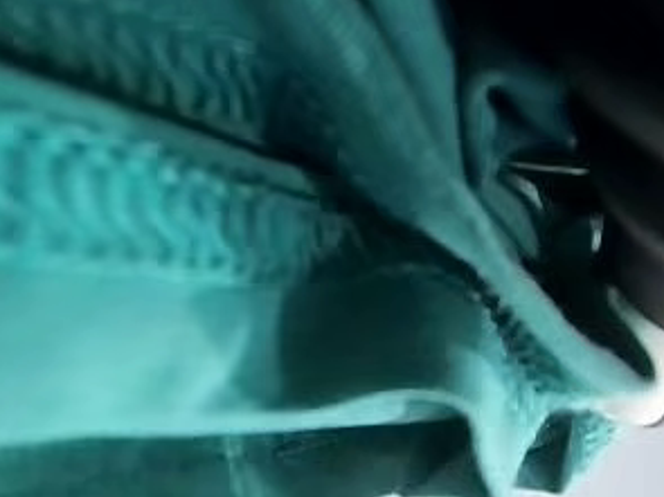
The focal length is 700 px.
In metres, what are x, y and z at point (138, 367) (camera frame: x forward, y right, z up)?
(0.086, -0.022, -0.014)

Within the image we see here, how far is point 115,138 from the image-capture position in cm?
7.5

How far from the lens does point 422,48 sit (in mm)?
85

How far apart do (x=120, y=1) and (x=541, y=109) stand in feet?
0.157

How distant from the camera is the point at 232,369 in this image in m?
0.091

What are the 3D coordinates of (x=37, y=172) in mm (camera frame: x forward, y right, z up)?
(72, -27, 7)

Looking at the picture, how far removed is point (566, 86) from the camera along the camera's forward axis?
7.6 cm

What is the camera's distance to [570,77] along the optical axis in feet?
0.242

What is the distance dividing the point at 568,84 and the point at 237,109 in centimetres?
3.9

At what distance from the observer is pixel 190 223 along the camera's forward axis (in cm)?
8.3

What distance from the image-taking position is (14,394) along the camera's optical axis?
0.079 metres

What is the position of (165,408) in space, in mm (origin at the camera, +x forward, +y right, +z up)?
(86, -19, -19)

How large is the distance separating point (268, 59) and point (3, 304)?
3.9 cm

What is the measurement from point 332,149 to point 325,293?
0.019 metres

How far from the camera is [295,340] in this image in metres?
0.091

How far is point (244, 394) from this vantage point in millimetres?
90
